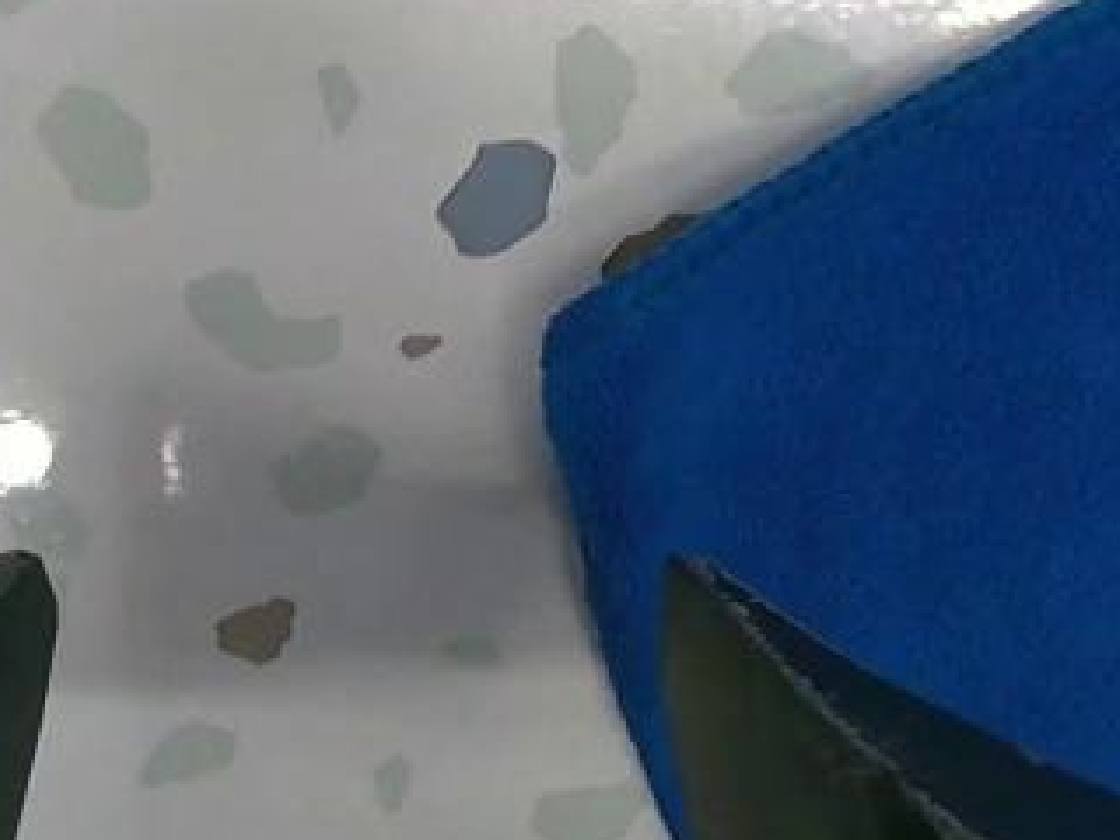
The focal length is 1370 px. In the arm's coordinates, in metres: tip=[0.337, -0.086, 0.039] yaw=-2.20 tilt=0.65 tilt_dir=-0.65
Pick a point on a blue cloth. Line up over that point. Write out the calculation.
Blue cloth: at (1090, 393)
Where the gripper would land: (354, 511)
Error right in the image: about 0.093 m
Error up in the image: about 0.017 m
Image right, in the arm's axes = (cos(yaw), sin(yaw)) = (cos(-2.20), sin(-2.20)) = (-0.589, -0.808)
Image up, in the arm's axes = (-sin(yaw), cos(yaw)) = (0.808, -0.589)
Move = error right * image right + error up * image up = 0.093 * (-0.589, -0.808) + 0.017 * (0.808, -0.589) = (-0.041, -0.085) m
Goal = tip + move = (0.337, -0.086) + (-0.041, -0.085) = (0.296, -0.171) m
Distance to move = sqrt((-0.041)^2 + (-0.085)^2) = 0.094 m
Lined up before moving (within 0.02 m)? 0.094 >= 0.02, so no
